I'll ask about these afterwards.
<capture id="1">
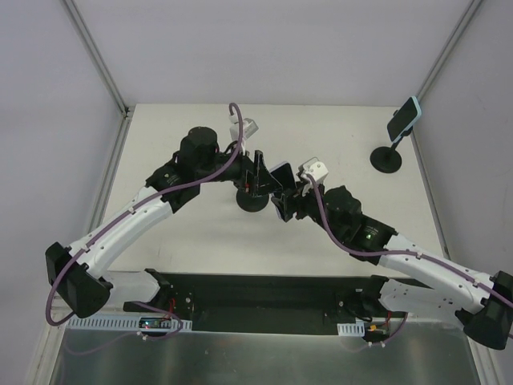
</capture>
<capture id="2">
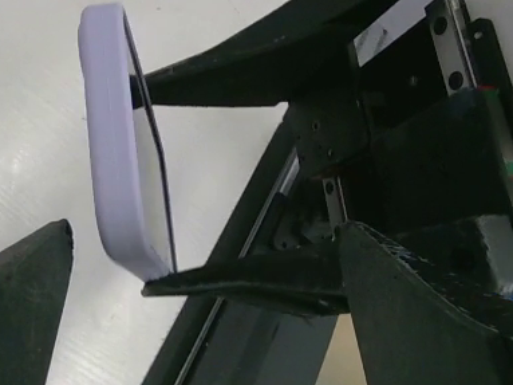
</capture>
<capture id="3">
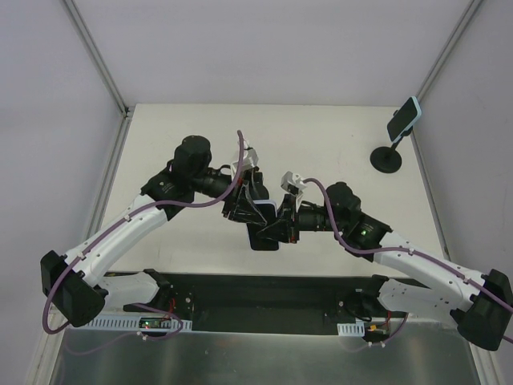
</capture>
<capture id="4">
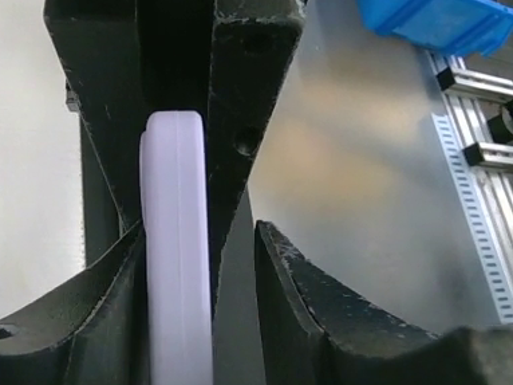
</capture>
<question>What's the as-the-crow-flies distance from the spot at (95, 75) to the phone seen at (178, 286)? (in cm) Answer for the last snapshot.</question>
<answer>approx 6.0 cm</answer>
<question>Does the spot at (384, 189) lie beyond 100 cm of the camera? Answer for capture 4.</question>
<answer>no</answer>
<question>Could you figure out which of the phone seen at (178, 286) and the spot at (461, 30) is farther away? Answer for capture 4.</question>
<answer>The spot at (461, 30) lies farther out.</answer>
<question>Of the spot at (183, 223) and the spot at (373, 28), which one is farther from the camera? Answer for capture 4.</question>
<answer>The spot at (373, 28).</answer>
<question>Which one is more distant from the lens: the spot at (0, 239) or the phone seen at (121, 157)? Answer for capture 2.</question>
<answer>The spot at (0, 239) is more distant.</answer>
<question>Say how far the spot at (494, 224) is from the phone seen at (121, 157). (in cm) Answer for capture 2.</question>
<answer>~10.5 cm</answer>
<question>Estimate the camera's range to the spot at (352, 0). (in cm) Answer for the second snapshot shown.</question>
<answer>18.0 cm, roughly.</answer>
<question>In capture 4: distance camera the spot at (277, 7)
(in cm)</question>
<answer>Roughly 12.2 cm from the viewpoint.</answer>
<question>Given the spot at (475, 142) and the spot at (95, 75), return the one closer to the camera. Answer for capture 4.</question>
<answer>I'd say the spot at (95, 75).</answer>
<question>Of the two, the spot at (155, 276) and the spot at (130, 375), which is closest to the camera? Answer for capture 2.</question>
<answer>The spot at (155, 276) is closest.</answer>
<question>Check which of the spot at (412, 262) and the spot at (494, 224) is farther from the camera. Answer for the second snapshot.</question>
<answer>The spot at (494, 224), by depth.</answer>
